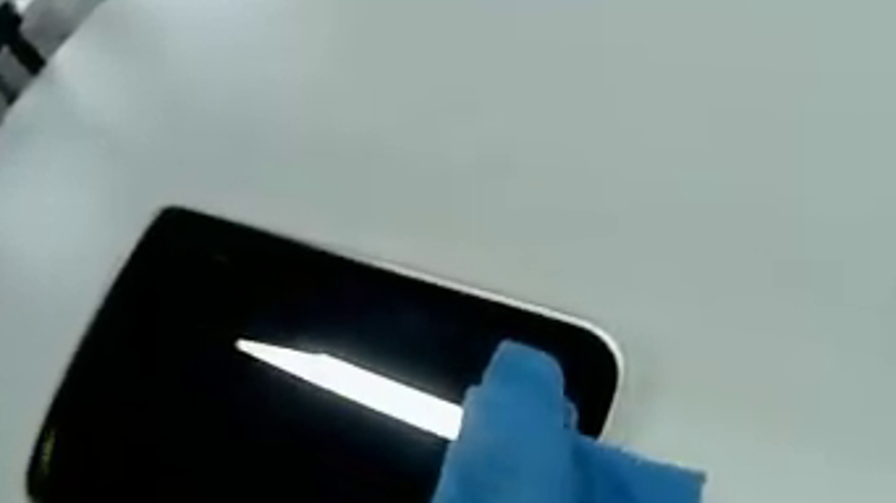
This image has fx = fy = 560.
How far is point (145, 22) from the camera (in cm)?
39.0
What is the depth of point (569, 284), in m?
0.168
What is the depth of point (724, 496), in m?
0.132
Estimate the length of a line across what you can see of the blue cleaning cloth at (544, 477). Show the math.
True size: about 5.8 cm
Endpoints: (443, 465), (698, 496)
Size in pixels = sqrt((698 - 443)^2 + (496 - 465)^2) = 257 px
